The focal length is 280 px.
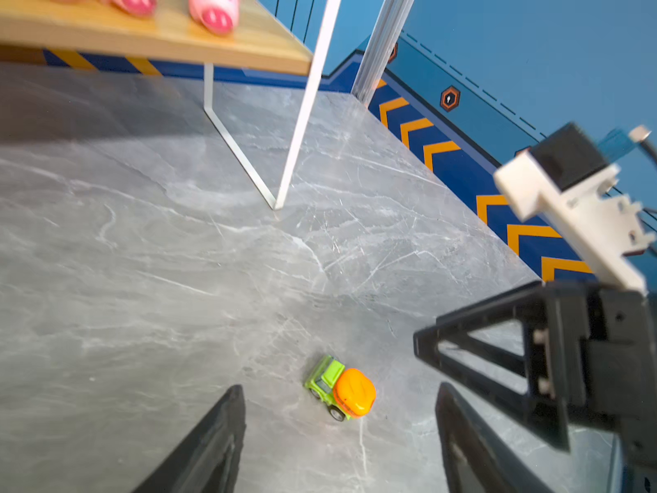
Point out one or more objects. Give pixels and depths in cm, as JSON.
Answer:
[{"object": "truck", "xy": [342, 389], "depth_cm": 20.7}]

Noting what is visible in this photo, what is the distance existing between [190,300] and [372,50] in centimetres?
67.0

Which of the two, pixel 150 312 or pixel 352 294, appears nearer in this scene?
pixel 150 312

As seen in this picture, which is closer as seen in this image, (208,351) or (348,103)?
(208,351)

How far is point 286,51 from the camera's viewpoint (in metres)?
0.215

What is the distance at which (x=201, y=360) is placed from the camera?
0.719ft

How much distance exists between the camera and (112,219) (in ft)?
0.867

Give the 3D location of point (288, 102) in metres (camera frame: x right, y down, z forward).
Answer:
(-0.075, -0.258, 0.529)

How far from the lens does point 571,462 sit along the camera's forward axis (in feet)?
0.893

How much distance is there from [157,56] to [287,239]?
19.2cm

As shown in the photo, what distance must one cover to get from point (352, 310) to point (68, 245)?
9.93 inches

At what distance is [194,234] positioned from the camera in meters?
0.284

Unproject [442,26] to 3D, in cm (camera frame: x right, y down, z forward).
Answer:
(23.5, -42.4, 54.9)

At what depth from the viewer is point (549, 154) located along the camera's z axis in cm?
14.9

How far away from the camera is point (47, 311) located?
0.207m

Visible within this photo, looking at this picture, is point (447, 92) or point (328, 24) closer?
point (328, 24)

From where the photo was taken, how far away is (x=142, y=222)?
0.273 metres

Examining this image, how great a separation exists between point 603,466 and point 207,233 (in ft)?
1.571
